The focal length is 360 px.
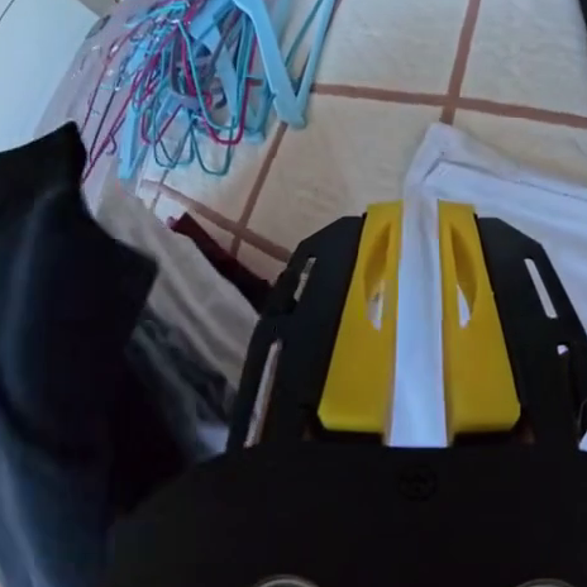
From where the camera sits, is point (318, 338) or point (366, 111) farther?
point (366, 111)

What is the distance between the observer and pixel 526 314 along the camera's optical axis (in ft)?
0.232

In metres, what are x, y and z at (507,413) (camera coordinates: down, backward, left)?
(0.025, -0.059, -0.039)

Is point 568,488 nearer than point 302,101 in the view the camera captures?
Yes

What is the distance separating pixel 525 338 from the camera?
0.067m

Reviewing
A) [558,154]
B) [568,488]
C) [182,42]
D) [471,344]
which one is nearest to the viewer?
[568,488]

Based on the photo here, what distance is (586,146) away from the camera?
16.2cm

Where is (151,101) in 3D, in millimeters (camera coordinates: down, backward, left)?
(-225, -402, 195)

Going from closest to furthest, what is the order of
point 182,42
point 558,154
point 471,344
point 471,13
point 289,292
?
1. point 471,344
2. point 289,292
3. point 558,154
4. point 471,13
5. point 182,42

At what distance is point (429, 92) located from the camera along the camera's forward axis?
236 mm

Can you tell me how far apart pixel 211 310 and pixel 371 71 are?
249 mm

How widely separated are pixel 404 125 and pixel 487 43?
0.105 meters

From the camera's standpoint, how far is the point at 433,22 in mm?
242

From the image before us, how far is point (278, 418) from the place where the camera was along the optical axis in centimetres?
7.2

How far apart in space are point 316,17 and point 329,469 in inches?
16.71

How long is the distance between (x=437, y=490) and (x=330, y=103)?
315mm

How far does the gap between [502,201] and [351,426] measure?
0.197 m

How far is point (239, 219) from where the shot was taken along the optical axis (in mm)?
332

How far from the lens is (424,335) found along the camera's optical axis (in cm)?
22.0

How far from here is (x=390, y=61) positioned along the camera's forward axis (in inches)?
10.30

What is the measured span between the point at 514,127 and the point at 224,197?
0.890 feet

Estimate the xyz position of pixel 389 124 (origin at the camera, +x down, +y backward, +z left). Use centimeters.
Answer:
(-13.5, -25.5, -7.3)

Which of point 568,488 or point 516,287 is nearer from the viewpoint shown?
point 568,488
